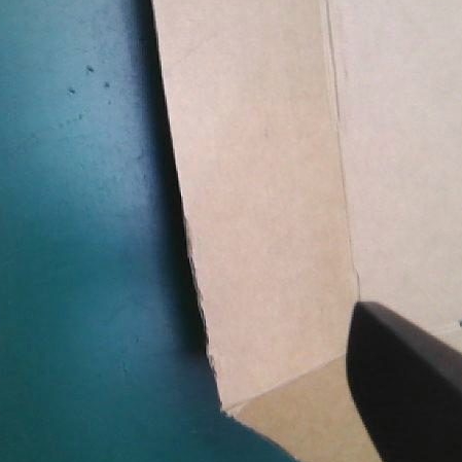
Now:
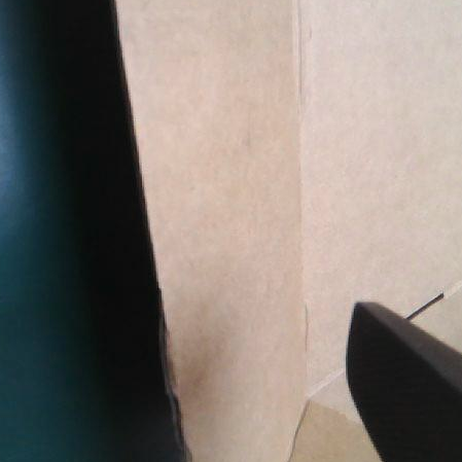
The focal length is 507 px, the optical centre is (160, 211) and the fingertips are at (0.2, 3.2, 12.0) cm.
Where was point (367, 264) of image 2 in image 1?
[431, 252]
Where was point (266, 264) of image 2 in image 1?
[288, 215]
